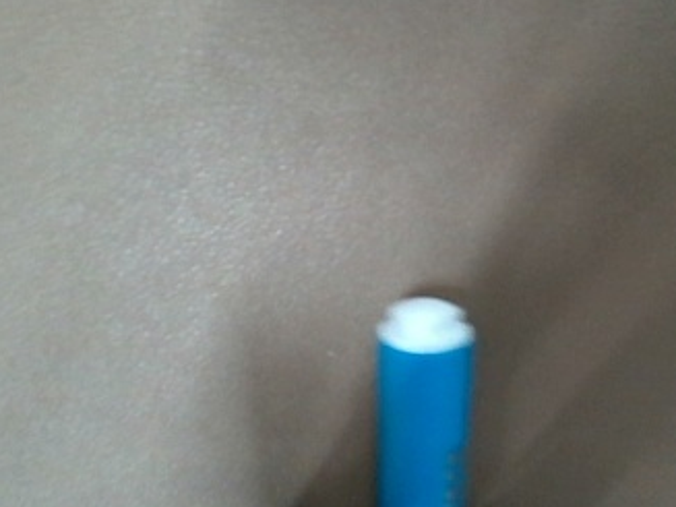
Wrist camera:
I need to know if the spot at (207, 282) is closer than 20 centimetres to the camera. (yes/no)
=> Yes.
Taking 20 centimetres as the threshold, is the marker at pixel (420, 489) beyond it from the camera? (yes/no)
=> No.
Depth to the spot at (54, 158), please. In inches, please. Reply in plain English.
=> The distance from the camera to the spot at (54, 158) is 5.8 inches.
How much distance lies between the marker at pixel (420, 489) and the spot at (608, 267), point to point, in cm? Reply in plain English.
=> Between the marker at pixel (420, 489) and the spot at (608, 267), the distance is 5.1 centimetres.
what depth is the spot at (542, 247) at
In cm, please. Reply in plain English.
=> In camera coordinates, the spot at (542, 247) has a depth of 13.6 centimetres.
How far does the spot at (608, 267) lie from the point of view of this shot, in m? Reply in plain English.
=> The spot at (608, 267) is at a depth of 0.134 metres.
